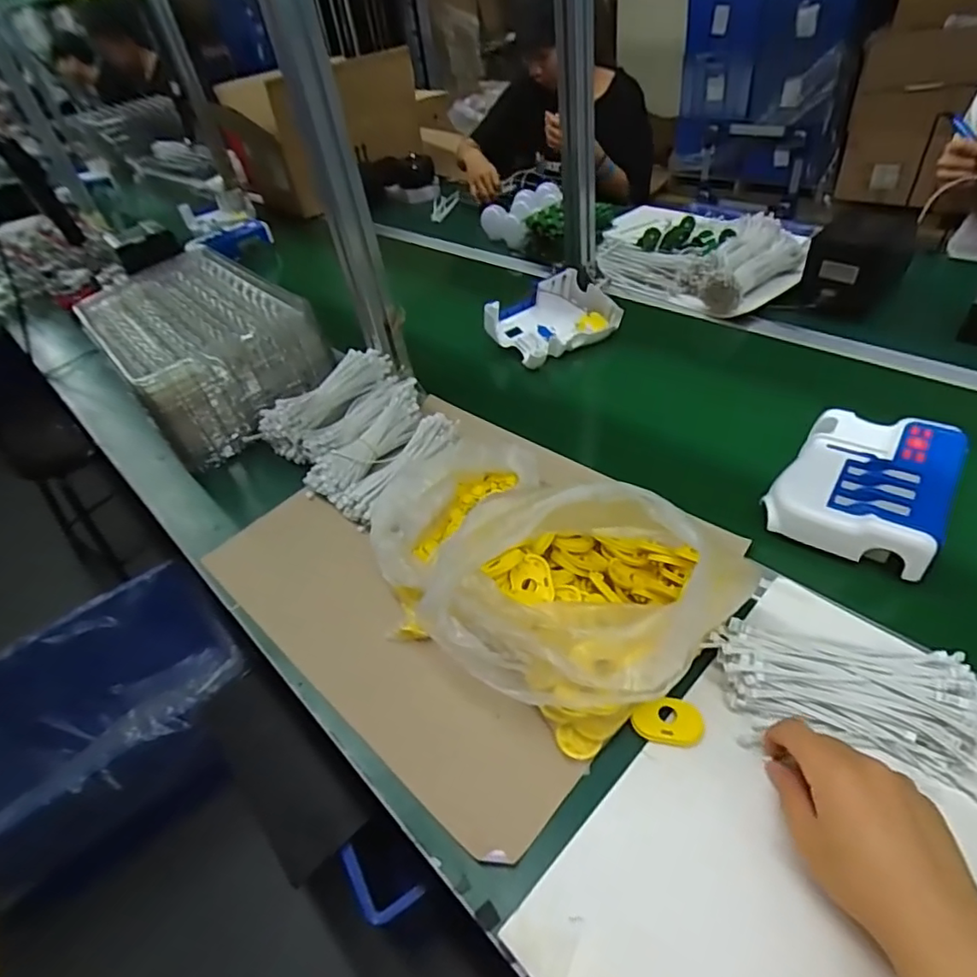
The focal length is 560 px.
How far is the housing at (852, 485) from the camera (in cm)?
56.4
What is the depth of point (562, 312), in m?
0.88
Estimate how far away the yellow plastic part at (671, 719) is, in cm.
45.2
